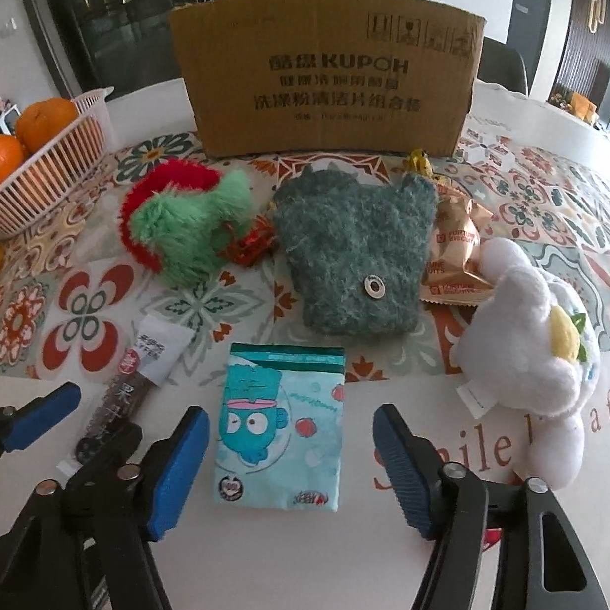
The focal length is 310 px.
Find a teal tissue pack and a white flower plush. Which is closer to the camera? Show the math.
Teal tissue pack: pixel (278, 451), depth: about 11.4 cm
White flower plush: pixel (530, 345), depth: about 9.4 cm
Depths: 9.4 < 11.4
Answer: white flower plush
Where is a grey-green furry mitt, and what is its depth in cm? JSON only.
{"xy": [342, 231], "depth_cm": 13.6}
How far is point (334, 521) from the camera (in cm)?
12.3
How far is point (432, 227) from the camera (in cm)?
14.9
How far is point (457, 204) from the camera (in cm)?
15.4
